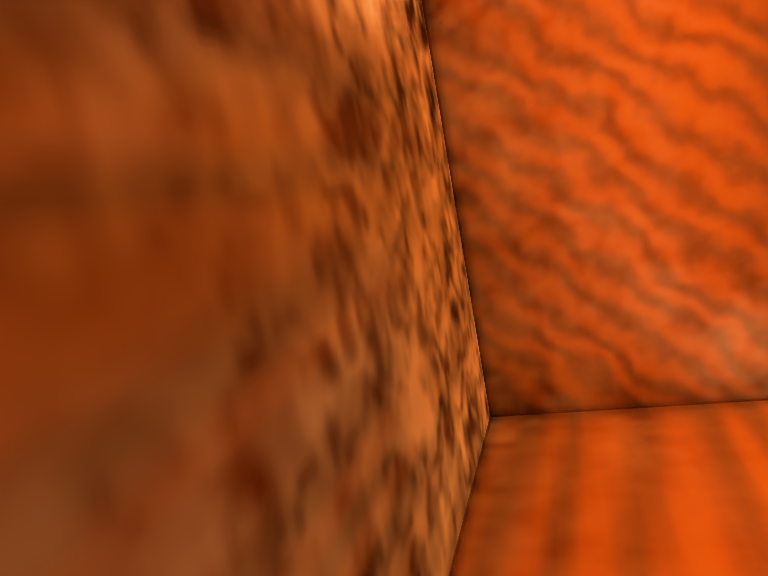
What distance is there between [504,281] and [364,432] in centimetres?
31.0

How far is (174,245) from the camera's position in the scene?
0.14m

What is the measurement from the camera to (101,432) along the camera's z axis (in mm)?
110

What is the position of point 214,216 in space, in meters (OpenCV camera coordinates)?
(-0.046, -0.019, 0.155)

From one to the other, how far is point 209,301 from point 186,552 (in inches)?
2.31

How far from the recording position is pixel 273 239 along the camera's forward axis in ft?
0.60

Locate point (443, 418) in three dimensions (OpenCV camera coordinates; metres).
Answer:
(0.038, 0.084, 0.368)

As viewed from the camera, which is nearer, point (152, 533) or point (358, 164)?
point (152, 533)

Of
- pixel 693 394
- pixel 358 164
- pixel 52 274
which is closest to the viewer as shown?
pixel 52 274

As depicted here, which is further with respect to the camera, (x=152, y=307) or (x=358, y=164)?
(x=358, y=164)

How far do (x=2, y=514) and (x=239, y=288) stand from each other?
0.271ft

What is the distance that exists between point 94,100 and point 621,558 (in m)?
0.34

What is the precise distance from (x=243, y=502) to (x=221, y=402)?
2.7cm

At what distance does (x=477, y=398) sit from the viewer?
0.49 meters

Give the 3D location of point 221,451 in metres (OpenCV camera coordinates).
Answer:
(-0.041, 0.041, 0.144)

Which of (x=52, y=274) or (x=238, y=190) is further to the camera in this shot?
(x=238, y=190)

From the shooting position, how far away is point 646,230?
47.6cm

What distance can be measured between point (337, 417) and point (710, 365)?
0.40 metres

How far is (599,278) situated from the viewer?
49.4 cm

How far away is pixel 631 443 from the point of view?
1.461ft

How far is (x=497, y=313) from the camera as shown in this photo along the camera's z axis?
524mm

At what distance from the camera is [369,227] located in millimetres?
278

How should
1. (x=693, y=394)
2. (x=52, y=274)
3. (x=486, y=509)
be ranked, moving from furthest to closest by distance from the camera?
(x=693, y=394) > (x=486, y=509) > (x=52, y=274)
